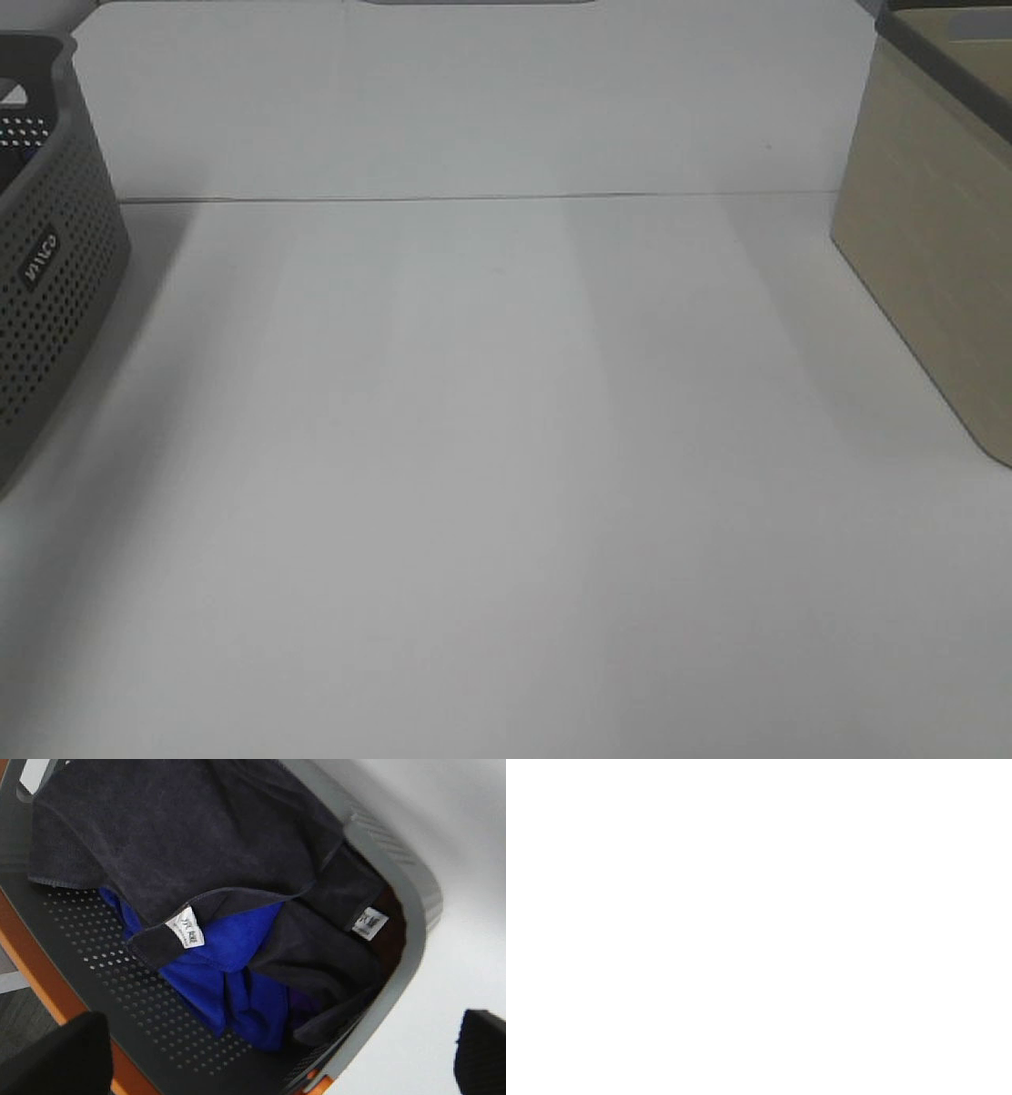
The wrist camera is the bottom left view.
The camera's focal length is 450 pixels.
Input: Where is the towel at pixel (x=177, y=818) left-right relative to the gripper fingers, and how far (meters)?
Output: Left by 0.087 meters.
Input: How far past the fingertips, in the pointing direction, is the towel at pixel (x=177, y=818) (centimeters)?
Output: Around 29.2 centimeters.
